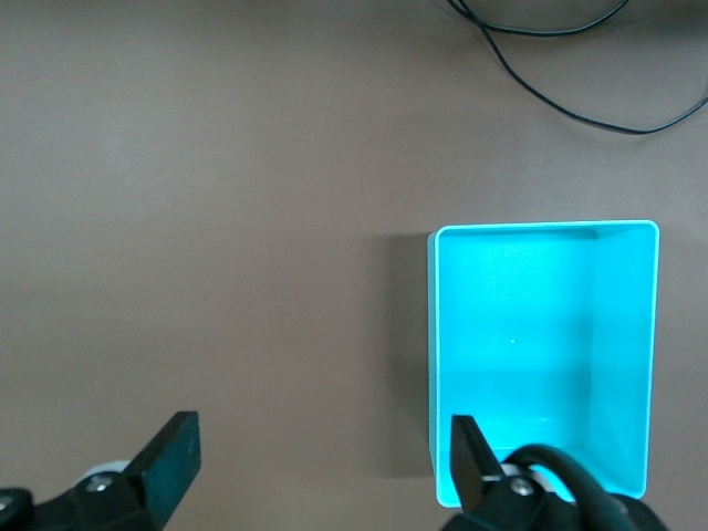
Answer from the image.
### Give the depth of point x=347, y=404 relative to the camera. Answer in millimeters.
about 568 mm

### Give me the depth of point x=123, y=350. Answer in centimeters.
about 55.8 cm

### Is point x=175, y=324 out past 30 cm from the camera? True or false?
true

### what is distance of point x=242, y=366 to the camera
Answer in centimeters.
about 56.2 cm

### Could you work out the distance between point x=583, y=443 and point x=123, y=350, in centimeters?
about 62.4 cm

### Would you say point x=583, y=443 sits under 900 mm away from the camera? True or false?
true

